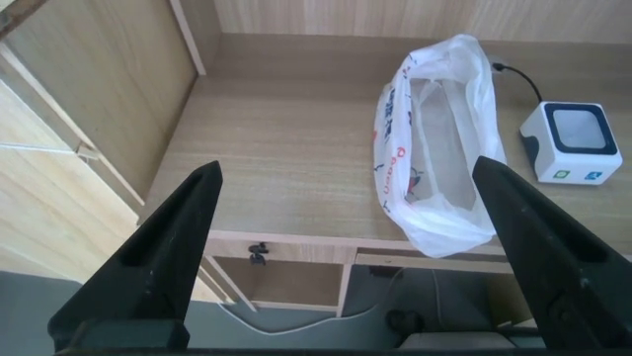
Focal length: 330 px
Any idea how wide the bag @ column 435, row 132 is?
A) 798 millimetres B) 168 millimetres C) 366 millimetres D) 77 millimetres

B)

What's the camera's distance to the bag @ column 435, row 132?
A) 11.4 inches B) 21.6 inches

B)

